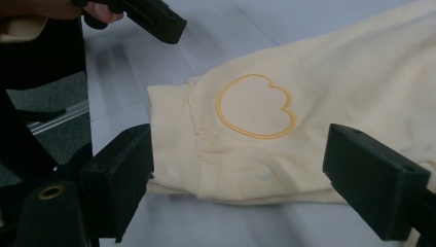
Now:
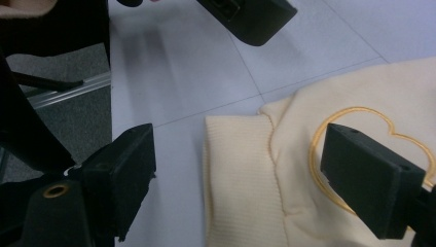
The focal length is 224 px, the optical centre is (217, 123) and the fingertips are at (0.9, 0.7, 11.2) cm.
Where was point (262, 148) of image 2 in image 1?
[183, 101]
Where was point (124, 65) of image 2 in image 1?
[97, 71]
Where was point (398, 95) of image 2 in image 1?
[276, 64]
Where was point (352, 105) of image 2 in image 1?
[246, 73]
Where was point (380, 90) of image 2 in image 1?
[265, 62]
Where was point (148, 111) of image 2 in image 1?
[116, 100]
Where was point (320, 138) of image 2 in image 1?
[223, 94]
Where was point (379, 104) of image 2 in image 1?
[264, 70]
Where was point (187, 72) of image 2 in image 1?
[144, 71]
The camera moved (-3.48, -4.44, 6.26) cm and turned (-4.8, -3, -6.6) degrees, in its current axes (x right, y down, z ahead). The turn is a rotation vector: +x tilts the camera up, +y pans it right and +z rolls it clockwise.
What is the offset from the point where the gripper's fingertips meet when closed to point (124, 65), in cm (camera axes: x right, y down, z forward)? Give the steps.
Same point in image 1: (97, 71)
Lens distortion: small
Without the rotation = (97, 71) rotated by (4.8, 3, 6.6) degrees = (117, 40)
Disparity in y = 40 - 65 = -25 px
Pixels from centre = 40 - 123 = -83 px
Depth = (focal length · move down - pixels from centre · move ahead) / disparity = (224 · (-4.44) - (-83) · 6.26) / (-25) = (-994.56 - (-519.58)) / (-25) = -474.98 / (-25) = 19.0 cm
Right of the camera = (x - centre x) · depth / focal length = (124 - 217) · 19.0 / 224 = -7.9 cm
Down from the camera = (y - centre y) · depth / focal length = (65 - 123) · 19.0 / 224 = -4.9 cm
From the fingertips = (right, down, depth) - fingertips = (-7.9, -4.9, 19.0) - (0.9, 0.7, 11.2) = (-8.8, -5.6, 7.8) cm
If I closed now, would that point be between the fingertips? no
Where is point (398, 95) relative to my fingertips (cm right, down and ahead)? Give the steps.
Same point in image 1: (276, 64)
Lens distortion: small
Without the rotation = (276, 64) rotated by (4.8, 3, 6.6) degrees = (298, 51)
Disparity in x = 298 - 398 = -100 px
Pixels from centre = 298 - 217 = 81 px
Depth = (focal length · move right - pixels from centre · move ahead) / disparity = (224 · (-3.48) - 81 · 6.26) / (-100) = (-779.52 - 507.06) / (-100) = -1286.58 / (-100) = 12.9 cm
Right of the camera = (x - centre x) · depth / focal length = (398 - 217) · 12.9 / 224 = 10.4 cm
Down from the camera = (y - centre y) · depth / focal length = (95 - 123) · 12.9 / 224 = -1.6 cm
From the fingertips = (right, down, depth) - fingertips = (10.4, -1.6, 12.9) - (0.9, 0.7, 11.2) = (9.5, -2.3, 1.7) cm
If I closed now, would that point be between the fingertips? no
